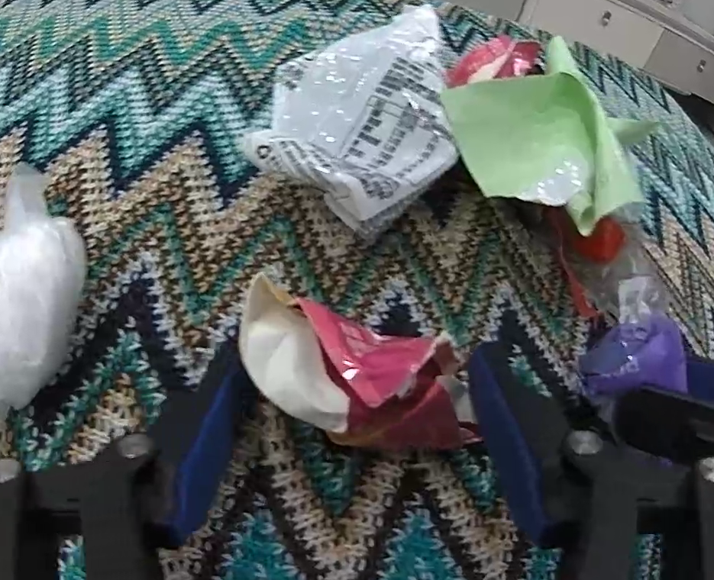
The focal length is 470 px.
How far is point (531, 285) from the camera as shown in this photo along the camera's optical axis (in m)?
0.17

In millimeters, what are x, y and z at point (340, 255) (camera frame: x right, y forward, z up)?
(-5, 159, 12)

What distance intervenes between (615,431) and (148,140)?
0.20 m

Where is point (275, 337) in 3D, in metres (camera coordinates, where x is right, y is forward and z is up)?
(-0.018, 0.105, -0.011)

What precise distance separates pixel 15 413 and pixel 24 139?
4.75 inches

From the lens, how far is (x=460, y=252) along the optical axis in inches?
6.76

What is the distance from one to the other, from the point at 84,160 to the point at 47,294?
0.276 feet

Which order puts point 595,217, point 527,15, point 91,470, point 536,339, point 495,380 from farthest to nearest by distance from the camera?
point 527,15, point 536,339, point 595,217, point 495,380, point 91,470

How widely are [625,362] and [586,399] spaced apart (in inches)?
0.97

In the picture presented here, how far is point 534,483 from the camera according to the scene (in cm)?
7.4

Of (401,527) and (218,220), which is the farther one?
(218,220)

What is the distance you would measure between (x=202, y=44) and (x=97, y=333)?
175 mm

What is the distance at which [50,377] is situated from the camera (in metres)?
0.10

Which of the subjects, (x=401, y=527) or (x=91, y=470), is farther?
(x=401, y=527)

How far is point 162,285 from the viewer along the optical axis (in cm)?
13.7

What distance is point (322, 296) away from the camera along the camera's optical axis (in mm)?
148

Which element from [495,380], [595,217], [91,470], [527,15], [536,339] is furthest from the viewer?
[527,15]

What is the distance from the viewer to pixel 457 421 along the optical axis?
0.11 m

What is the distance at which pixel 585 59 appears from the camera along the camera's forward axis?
1.102ft

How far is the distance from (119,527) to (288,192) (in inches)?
5.32

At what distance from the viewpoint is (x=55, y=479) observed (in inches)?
2.73

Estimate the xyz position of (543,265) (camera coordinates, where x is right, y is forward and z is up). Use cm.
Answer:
(7.5, 17.8, 0.9)

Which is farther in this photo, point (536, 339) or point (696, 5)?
point (696, 5)
